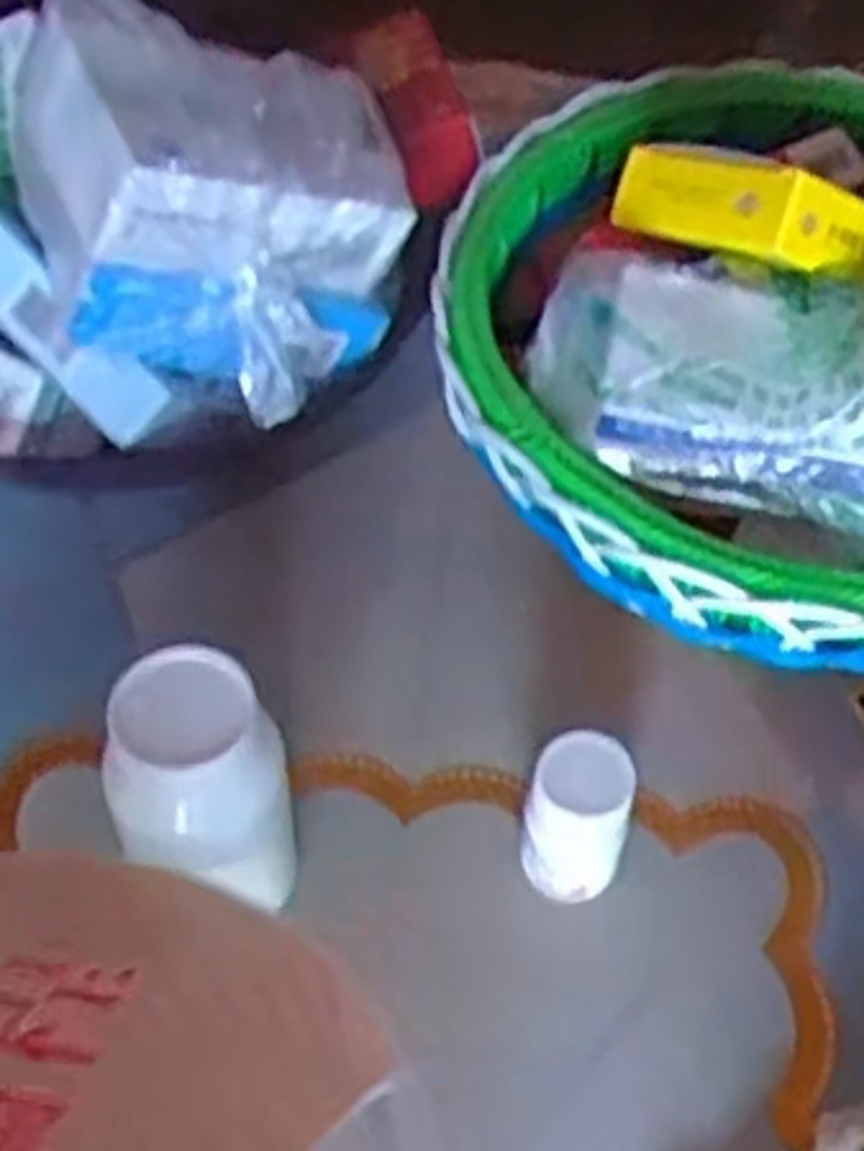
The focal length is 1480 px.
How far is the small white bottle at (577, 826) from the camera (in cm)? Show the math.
Opposite edges: (593, 730), (558, 902)
Physical size ≈ 5.7 cm
Apparent size = sqrt((593 - 558)^2 + (902 - 730)^2) = 176 px
Distance from the camera = focal length * physical size / apparent size = 1480 * 5.7 / 176 = 47.9 cm
